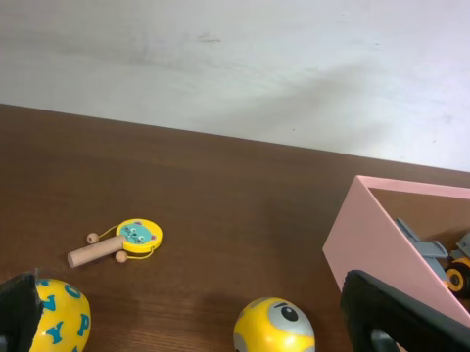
**Is the separation between the box located at (444,210) and the tool tip below 30 cm?**
No.

**How far is the yellow one-eyed egg located at (272,328) from the tool's pointing line, up or down, in the wrist camera image (cm)?**
Down 11.5 cm.

**Current distance from fingertips to the wooden handle located at (85,254) (cm)?**
23.4 cm.

**What's the remaining forward stroke to the yellow one-eyed egg located at (272,328) (cm)?**
7.8 cm.

**Camera view: the yellow one-eyed egg located at (272,328) left or right of the gripper?**
Right.

